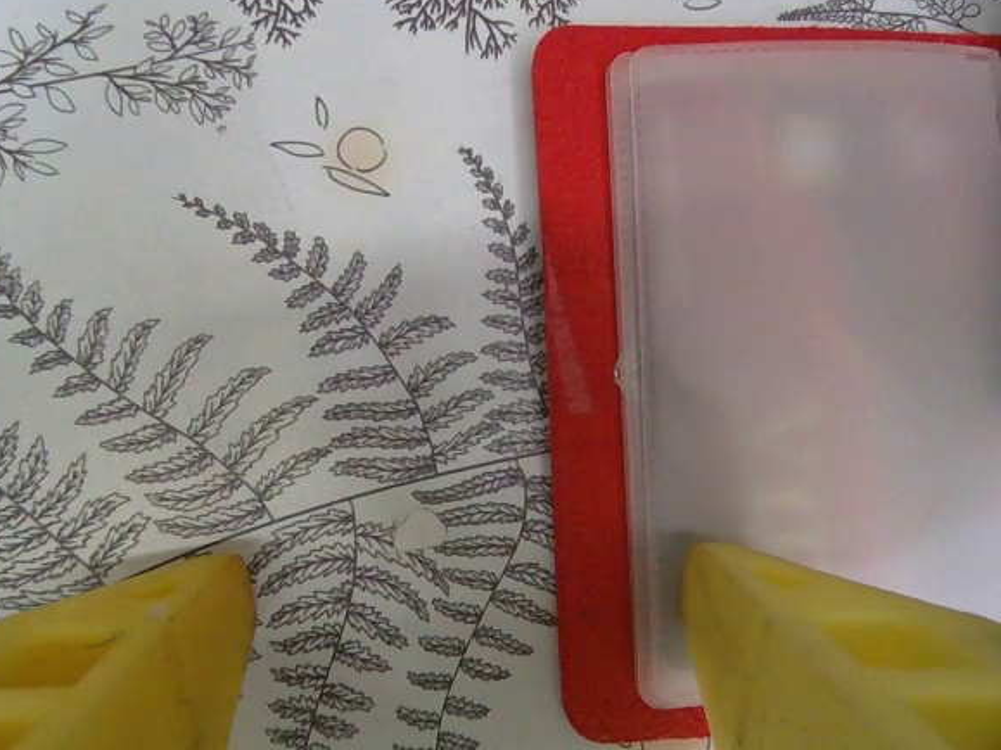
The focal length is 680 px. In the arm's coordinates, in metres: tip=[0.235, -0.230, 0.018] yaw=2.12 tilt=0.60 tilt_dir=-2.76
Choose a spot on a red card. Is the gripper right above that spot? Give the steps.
Red card: pixel (607, 711)
Going straight down, the gripper lands at: (462, 575)
Error right in the picture ≈ 0.021 m
Error up in the picture ≈ -0.020 m
Picture right, in the arm's axes = (cos(yaw), sin(yaw)) = (cos(2.12), sin(2.12)) = (-0.522, 0.853)
Picture up, in the arm's axes = (-sin(yaw), cos(yaw)) = (-0.853, -0.522)
Move = error right × picture right + error up × picture up = 0.021 × (-0.522, 0.853) + (-0.020) × (-0.853, -0.522) = (0.006, 0.028) m
Target = tip + move = (0.235, -0.230) + (0.006, 0.028) = (0.241, -0.202) m
Length of the move = √(0.006² + 0.028²) = 0.029 m
Lined up (within 0.02 m)? 0.029 ≥ 0.02, so no
